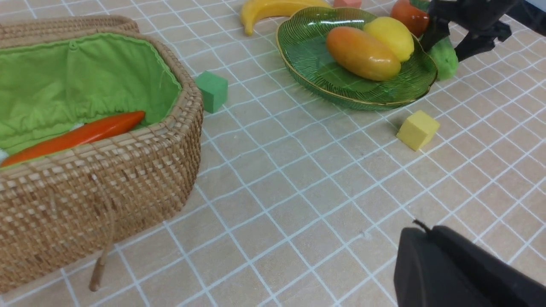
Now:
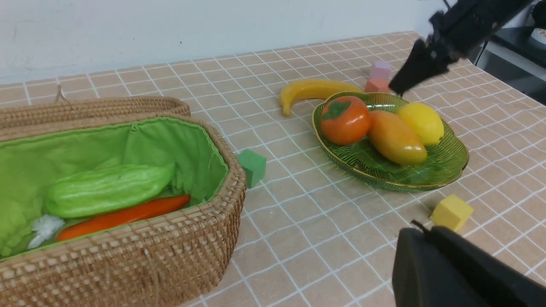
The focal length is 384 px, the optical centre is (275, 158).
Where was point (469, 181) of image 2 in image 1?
[437, 97]
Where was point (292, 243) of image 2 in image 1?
[258, 166]
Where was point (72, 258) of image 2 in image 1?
[10, 186]
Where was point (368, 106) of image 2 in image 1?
[336, 22]
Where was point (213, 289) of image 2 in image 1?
[177, 214]
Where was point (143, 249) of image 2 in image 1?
[90, 174]
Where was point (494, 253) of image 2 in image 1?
[458, 168]
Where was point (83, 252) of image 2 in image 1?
[22, 180]
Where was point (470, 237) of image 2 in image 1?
[436, 152]
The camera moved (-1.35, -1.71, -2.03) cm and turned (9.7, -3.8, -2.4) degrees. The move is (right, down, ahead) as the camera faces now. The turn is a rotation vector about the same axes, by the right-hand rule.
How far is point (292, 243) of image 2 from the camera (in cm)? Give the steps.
Match in image 1: (258, 166)
Lens distortion: small
With the camera's turn undone = (258, 166) rotated by (-9.7, 3.8, 2.4) degrees = (282, 232)
Shift in y = 232 − 243 = -11 px
Pixels from centre = 232 − 158 = 74 px
Depth = (focal length × move down − pixels from centre × move ahead) / shift = (384 × (-1.71) − 74 × (-2.03)) / (-11) = (-656.64 − (-150.22)) / (-11) = -506.42 / (-11) = 46.0 cm
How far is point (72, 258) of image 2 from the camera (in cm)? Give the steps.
Match in image 1: (10, 186)
Lens distortion: small
With the camera's turn undone = (10, 186) rotated by (-9.7, 3.8, 2.4) degrees = (38, 240)
Shift in x = 38 − 72 = -34 px
Pixels from centre = 38 − 275 = -237 px
Depth = (focal length × move right − pixels from centre × move ahead) / shift = (384 × (-1.35) − (-237) × (-2.03)) / (-34) = (-518.4 − 481.11) / (-34) = -999.51 / (-34) = 29.4 cm
